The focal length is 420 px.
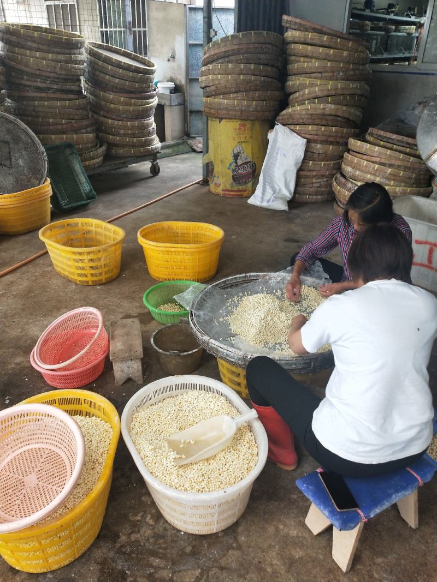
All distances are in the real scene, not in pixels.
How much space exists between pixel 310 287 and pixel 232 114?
297cm

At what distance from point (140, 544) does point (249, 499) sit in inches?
16.2

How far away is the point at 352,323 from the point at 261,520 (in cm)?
83

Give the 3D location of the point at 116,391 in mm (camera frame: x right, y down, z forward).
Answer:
(-500, 493, 2029)

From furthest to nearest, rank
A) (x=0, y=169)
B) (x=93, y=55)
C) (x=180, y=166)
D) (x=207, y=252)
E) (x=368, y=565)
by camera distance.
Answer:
(x=180, y=166) → (x=93, y=55) → (x=0, y=169) → (x=207, y=252) → (x=368, y=565)

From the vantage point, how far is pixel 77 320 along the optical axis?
2.28 m

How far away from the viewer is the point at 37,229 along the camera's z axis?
12.5 feet

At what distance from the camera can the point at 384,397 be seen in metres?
1.09

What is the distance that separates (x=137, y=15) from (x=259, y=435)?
9190 millimetres

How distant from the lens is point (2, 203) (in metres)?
3.42

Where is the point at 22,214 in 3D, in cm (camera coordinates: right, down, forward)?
(-171, -66, 361)

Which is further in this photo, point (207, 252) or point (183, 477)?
point (207, 252)

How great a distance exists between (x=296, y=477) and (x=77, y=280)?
6.53 feet

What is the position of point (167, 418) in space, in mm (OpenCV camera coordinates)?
(-196, 489, 1598)

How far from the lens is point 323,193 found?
4.74 m

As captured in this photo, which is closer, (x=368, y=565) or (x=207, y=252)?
(x=368, y=565)

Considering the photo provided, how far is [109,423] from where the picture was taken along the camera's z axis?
1584mm

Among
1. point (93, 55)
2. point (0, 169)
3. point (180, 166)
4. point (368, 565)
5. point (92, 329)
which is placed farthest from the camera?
point (180, 166)

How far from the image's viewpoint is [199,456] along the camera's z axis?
1412mm

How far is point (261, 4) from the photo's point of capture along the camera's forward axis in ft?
15.6

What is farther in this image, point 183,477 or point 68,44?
point 68,44

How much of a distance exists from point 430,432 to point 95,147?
4682 mm

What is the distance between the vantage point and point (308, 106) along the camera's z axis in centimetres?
426
